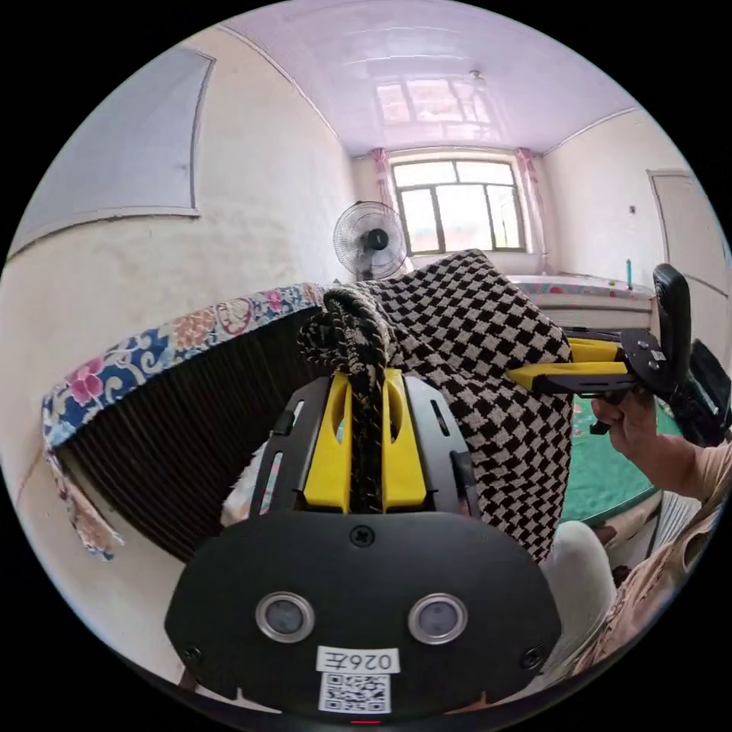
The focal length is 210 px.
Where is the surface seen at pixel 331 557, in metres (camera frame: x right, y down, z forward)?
(-0.009, 0.046, 0.041)

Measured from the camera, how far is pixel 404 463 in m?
0.073

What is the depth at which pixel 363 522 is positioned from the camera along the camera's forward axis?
49 millimetres

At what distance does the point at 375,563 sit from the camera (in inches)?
1.59

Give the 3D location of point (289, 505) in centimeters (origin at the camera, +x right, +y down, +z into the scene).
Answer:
(-2.5, 4.2, 5.8)

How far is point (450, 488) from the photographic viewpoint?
6.4cm

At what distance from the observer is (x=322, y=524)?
4.8cm

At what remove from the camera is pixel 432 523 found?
1.91 inches

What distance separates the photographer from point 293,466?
2.76 inches

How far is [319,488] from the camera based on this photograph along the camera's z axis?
65 mm

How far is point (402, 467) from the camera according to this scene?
0.071m

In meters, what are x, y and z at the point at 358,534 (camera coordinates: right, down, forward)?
(-0.003, 0.043, 0.049)
